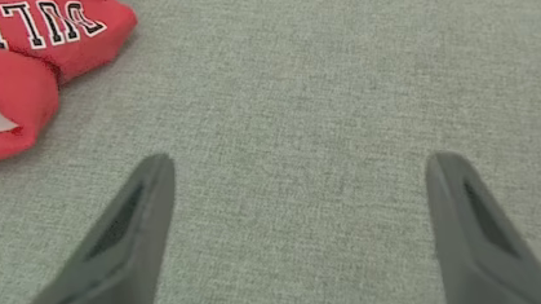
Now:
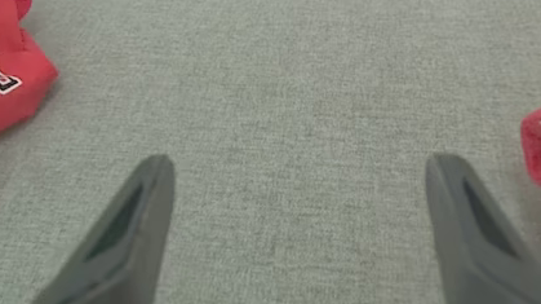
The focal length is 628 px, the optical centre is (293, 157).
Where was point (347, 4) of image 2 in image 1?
out of view
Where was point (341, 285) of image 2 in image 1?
[407, 222]
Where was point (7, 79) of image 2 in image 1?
[93, 24]
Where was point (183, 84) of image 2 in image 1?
[253, 38]
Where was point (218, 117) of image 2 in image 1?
[288, 68]
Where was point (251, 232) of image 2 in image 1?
[321, 172]
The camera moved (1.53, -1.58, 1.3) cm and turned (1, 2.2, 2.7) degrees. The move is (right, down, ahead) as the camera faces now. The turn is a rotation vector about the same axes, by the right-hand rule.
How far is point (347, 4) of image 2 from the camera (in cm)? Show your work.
Match in image 1: out of view, so can't triangulate
Estimated depth ≈ 31.2 cm
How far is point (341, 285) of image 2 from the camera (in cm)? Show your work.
Match in image 1: (407, 222)
Lens distortion: small
Without the rotation = (407, 222) rotated by (-1, -2.2, -2.7) degrees = (386, 228)
Disparity in y = 228 − 285 = -57 px
Pixels from centre = 228 − 157 = 71 px
Depth = (focal length × move down − pixels from centre × move ahead) ÷ disparity = (628 × (-1.58) − 71 × 1.3) ÷ (-57) = (-992.24 − 92.3) ÷ (-57) = -1084.54 ÷ (-57) = 19.0 cm
